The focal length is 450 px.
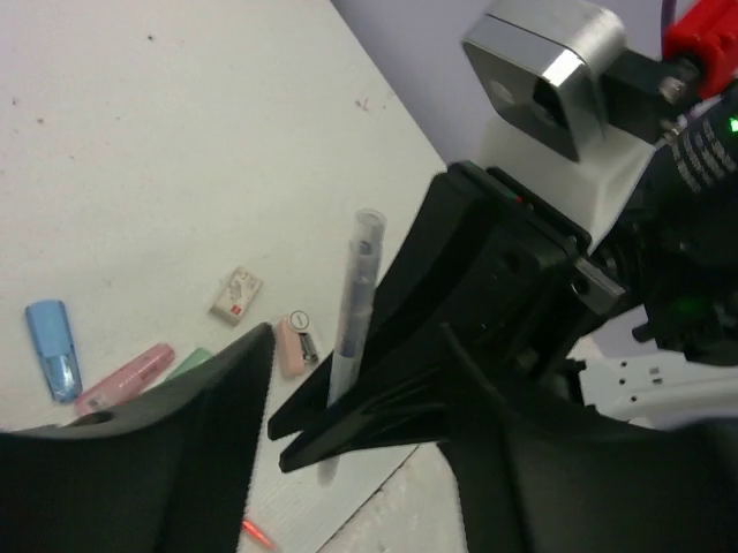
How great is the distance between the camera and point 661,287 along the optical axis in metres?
0.22

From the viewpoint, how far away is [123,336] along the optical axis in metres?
0.40

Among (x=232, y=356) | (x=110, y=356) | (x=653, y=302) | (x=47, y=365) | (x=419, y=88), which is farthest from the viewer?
(x=419, y=88)

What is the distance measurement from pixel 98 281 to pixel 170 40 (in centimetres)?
34.8

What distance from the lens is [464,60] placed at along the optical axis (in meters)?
0.73

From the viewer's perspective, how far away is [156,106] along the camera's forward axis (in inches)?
20.24

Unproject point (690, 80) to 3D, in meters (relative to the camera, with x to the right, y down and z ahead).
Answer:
(0.076, -0.048, 0.107)

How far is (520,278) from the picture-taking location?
0.451ft

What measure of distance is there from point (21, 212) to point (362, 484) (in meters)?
0.41

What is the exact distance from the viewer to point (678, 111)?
0.11 metres

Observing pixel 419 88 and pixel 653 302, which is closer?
pixel 653 302

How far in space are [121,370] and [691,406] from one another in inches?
19.82

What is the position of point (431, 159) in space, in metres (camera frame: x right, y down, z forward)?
(0.094, -0.204, 0.761)

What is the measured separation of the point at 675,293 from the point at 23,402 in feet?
1.47

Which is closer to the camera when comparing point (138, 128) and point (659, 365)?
point (659, 365)

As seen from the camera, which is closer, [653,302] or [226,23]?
[653,302]

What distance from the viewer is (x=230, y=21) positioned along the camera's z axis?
2.105 feet

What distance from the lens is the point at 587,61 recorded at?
0.362 ft

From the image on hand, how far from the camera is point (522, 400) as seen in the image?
3.22 inches

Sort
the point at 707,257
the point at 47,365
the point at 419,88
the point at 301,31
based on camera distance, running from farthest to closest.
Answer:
the point at 419,88, the point at 301,31, the point at 47,365, the point at 707,257

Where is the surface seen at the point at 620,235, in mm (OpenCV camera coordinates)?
(108, -20, 197)

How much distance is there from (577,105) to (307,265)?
0.44 meters

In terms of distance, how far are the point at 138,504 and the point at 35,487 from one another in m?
0.02
